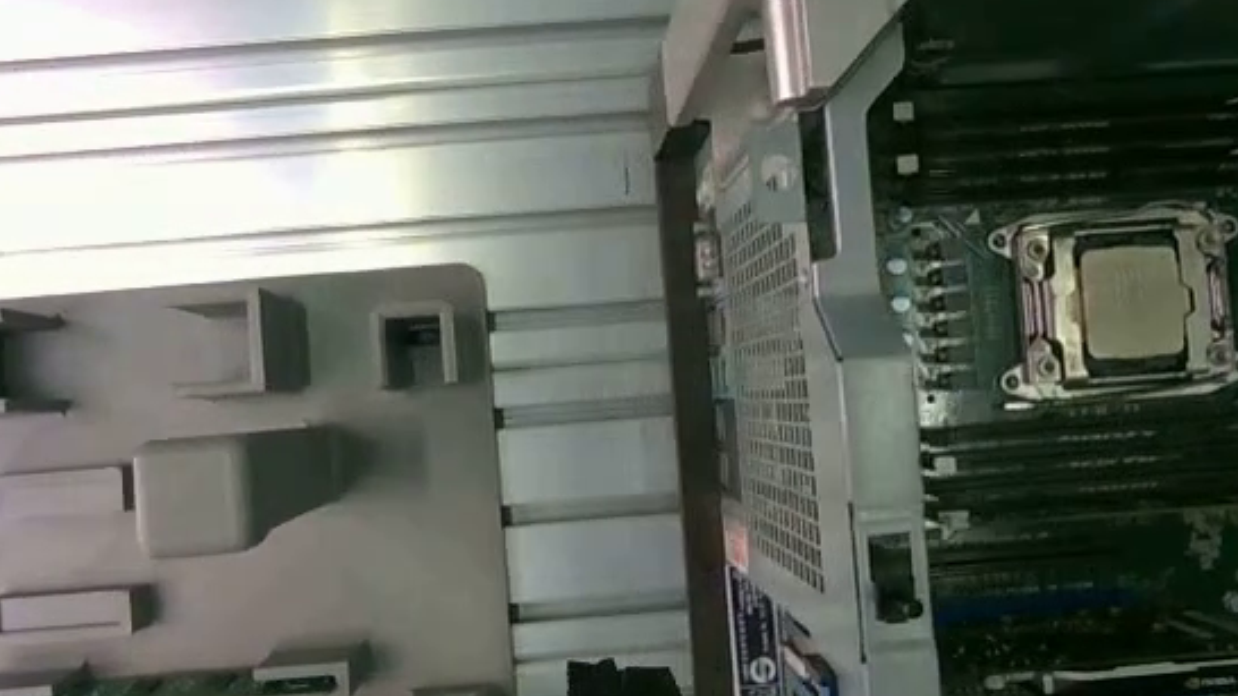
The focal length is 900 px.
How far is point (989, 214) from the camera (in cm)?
35.5
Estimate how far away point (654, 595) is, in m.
0.365
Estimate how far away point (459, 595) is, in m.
0.359
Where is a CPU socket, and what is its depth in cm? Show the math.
Position in the image: (1123, 291)
Opposite edges: (1020, 312), (1228, 295)
Apparent size = √((1228 − 1020)² + (312 − 295)²) = 209 px
True size ≈ 8.4 cm
Distance = focal length × true size ÷ apparent size = 900 × 8.4 ÷ 209 = 36.2 cm
